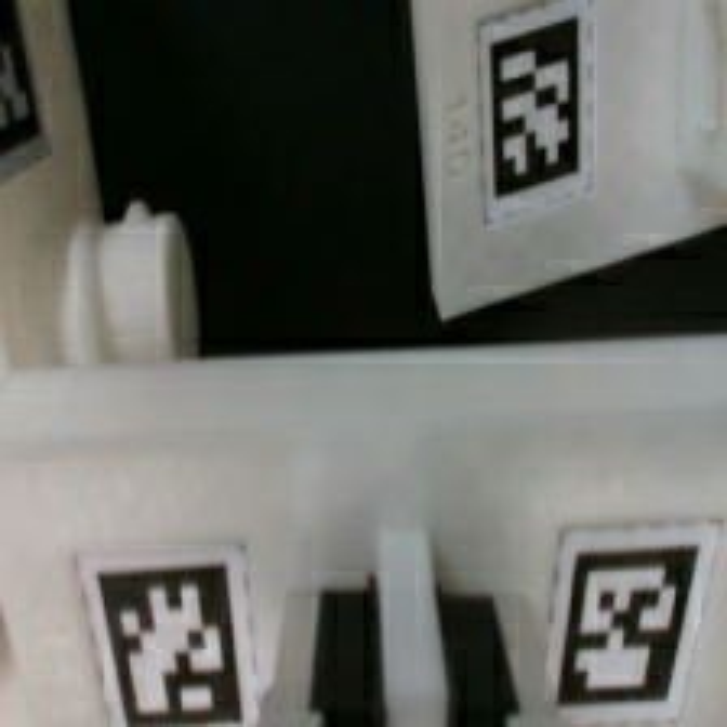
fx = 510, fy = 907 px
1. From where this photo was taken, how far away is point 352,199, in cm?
13.0cm
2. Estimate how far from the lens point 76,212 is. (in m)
0.113m
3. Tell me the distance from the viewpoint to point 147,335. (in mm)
93mm
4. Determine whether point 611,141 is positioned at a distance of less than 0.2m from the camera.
Yes
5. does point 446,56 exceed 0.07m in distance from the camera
Yes
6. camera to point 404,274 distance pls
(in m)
0.136m
